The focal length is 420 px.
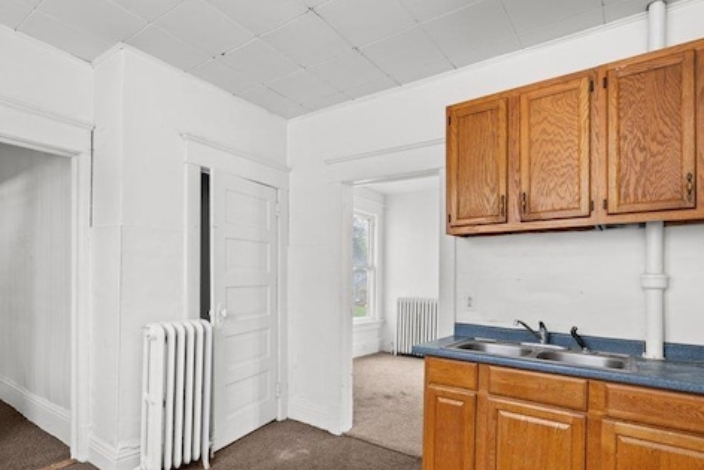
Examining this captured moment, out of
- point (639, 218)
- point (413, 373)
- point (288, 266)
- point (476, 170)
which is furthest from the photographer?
point (413, 373)

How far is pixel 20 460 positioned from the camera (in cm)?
272

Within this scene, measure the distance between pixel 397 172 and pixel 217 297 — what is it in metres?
1.70

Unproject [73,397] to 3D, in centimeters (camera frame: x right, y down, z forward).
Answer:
(-194, 114, 277)

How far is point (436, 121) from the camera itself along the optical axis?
3.15 meters

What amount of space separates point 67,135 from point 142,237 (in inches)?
33.5

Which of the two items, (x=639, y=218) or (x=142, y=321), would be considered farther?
(x=142, y=321)

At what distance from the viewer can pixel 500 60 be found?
2904 mm

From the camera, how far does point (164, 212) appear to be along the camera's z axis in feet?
9.48

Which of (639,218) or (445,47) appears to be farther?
(445,47)

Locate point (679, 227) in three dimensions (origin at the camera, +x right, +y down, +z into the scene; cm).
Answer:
(173, -3, 227)

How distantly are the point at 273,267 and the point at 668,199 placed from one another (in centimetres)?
280

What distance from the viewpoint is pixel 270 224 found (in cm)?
369

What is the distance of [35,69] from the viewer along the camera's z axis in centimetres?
264

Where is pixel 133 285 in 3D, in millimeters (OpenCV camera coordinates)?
(-1424, 335, 2650)

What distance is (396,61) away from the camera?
298cm

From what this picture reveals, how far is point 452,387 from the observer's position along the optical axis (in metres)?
2.22

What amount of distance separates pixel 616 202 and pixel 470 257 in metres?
0.97

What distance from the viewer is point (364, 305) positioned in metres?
6.90

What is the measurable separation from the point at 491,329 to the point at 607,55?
69.7 inches

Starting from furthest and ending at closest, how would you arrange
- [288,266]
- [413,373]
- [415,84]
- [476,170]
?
[413,373] → [288,266] → [415,84] → [476,170]

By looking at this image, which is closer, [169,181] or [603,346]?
[603,346]

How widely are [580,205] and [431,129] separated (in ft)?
4.17
